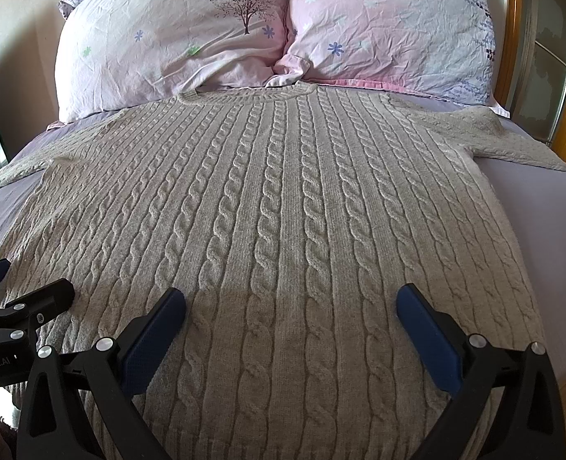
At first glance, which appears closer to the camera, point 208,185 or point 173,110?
point 208,185

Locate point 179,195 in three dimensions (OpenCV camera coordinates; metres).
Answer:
(-0.072, -0.023, 0.164)

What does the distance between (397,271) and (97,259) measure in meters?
0.175

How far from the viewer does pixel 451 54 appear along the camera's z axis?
0.947ft

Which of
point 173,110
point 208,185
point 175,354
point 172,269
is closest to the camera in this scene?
point 175,354

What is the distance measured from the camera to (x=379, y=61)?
1.125 feet

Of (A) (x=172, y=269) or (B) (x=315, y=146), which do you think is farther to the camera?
(B) (x=315, y=146)

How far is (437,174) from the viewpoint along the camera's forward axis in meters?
0.172

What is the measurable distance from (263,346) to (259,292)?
0.087 ft

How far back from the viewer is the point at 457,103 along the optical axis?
13.77 inches

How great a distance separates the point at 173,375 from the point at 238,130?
8.03 inches

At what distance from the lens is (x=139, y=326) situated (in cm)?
7.8

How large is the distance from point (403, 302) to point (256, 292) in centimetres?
6.7

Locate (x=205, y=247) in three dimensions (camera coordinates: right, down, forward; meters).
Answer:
(-0.042, 0.010, 0.135)

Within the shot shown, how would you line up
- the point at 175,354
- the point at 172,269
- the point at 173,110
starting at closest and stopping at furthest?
1. the point at 175,354
2. the point at 172,269
3. the point at 173,110

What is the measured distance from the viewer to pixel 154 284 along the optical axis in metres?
0.120

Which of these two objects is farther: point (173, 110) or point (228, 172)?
point (173, 110)

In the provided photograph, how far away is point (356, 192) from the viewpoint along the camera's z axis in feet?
0.528

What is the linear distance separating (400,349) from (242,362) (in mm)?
68

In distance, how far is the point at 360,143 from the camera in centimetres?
20.2

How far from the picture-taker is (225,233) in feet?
0.461

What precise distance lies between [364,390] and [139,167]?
0.223 m

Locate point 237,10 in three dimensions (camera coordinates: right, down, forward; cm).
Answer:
(-8.0, -36.5, 30.4)
